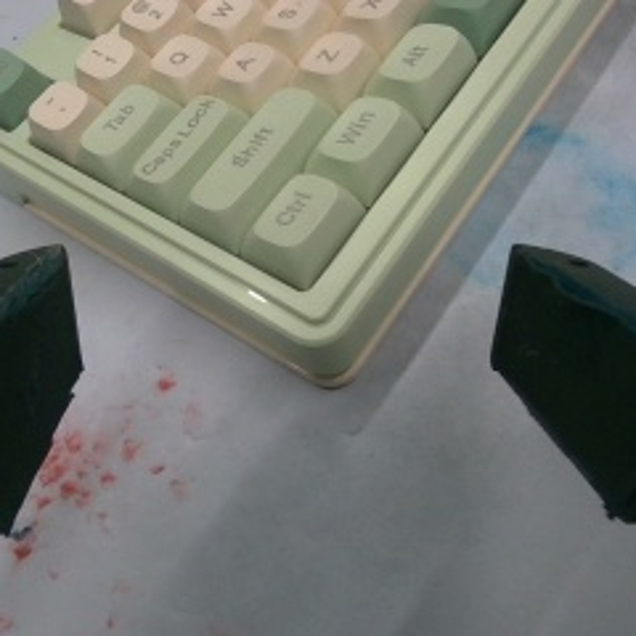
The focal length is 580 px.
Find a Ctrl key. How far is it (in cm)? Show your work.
Pixel: (298, 231)
Edges: (270, 270), (335, 183)
Size in pixels = √((335 − 270)² + (270 − 183)²) = 109 px
True size ≈ 2.2 cm
Depth = focal length × true size / size in pixels = 580 × 2.2 / 109 = 11.7 cm
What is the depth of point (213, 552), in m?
0.120
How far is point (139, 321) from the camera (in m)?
0.153
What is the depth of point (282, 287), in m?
0.118
